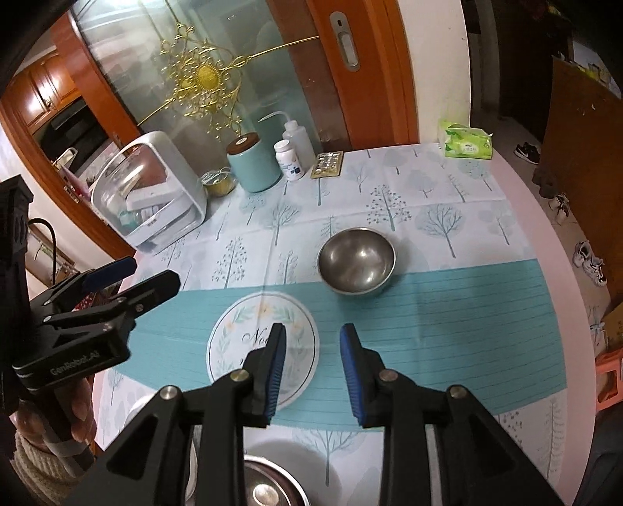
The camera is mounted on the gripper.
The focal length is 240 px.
which farther the surface at (370, 425) vs the surface at (293, 225):
surface at (293, 225)
more remote of the surface at (345, 89) and the surface at (456, 268):
surface at (345, 89)
closer: the surface at (222, 136) or the surface at (143, 166):
surface at (143, 166)
the surface at (152, 119) depth estimate (inches):
19.6
